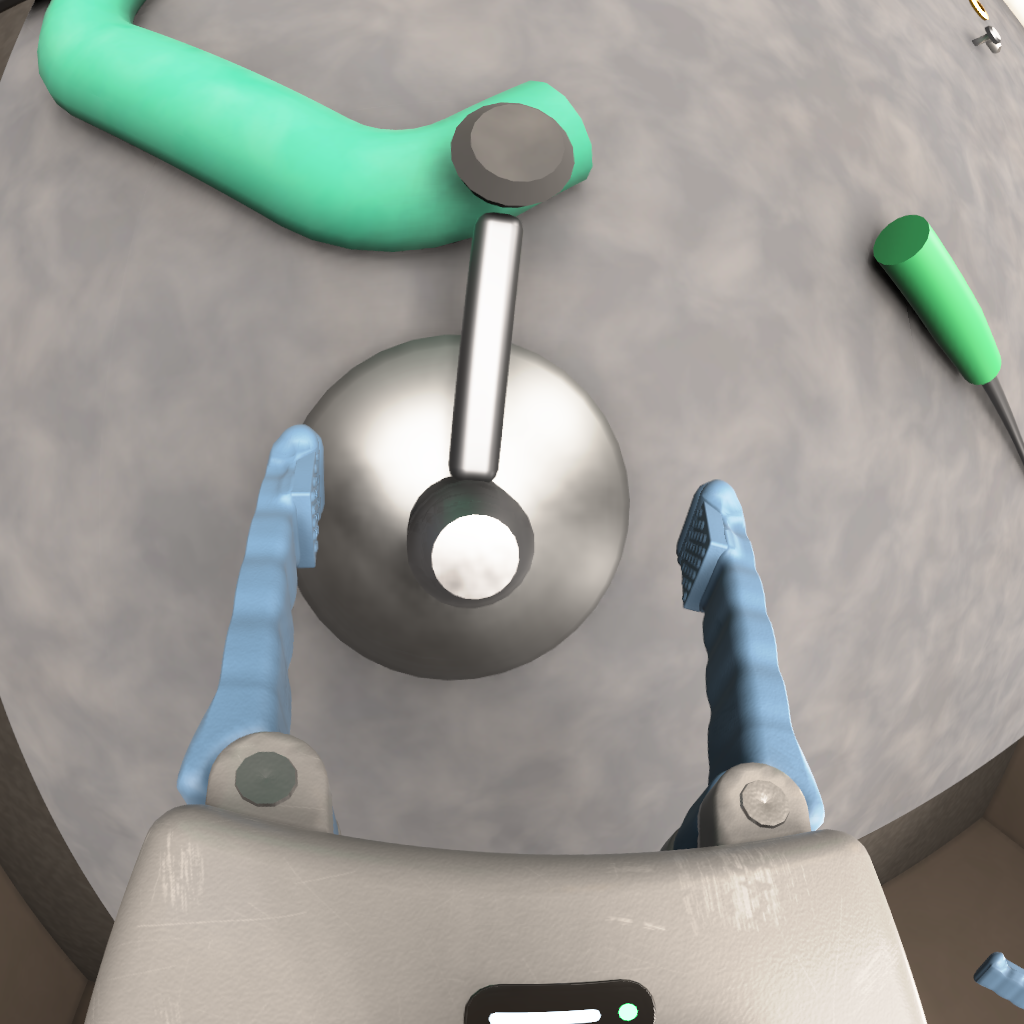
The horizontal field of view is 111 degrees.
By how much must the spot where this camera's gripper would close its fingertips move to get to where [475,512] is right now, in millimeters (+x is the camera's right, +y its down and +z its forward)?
(-11, 7, -12)

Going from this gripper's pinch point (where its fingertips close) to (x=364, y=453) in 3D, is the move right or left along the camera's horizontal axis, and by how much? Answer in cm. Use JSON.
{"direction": "left", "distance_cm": 5.7}

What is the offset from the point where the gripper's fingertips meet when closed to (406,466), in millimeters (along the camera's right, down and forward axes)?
(-40, -10, 22)

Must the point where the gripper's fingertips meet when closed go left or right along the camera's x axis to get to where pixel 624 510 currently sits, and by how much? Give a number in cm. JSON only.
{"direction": "right", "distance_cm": 5.1}

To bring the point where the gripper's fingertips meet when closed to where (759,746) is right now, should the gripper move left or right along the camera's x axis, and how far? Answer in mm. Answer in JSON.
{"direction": "right", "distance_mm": 46}

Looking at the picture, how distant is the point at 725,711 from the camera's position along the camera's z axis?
0.101 m

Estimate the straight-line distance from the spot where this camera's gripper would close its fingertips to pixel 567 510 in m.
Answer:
0.048

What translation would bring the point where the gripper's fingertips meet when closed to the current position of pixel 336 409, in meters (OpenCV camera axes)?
(-0.069, -0.034, 0.022)

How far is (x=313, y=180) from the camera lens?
6.41 inches

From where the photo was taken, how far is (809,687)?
30.2 cm

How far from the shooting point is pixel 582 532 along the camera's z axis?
0.223m

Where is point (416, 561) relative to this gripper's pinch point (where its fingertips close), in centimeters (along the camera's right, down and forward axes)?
(-3.0, 2.3, -0.6)

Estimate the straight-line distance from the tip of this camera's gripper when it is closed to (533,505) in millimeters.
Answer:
35

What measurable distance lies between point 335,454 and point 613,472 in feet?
0.384

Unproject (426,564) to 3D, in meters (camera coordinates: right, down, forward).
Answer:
(-0.027, 0.017, 0.166)

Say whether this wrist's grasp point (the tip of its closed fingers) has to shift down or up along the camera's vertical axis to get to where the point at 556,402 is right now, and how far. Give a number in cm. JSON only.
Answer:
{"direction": "up", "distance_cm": 3.8}

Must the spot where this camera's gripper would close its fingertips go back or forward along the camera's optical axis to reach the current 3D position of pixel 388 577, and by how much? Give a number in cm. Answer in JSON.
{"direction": "forward", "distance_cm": 3.0}

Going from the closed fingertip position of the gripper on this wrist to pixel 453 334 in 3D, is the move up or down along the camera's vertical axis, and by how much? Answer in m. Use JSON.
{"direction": "up", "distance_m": 0.070}

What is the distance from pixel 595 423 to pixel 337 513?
4.46 inches

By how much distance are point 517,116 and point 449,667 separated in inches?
8.77
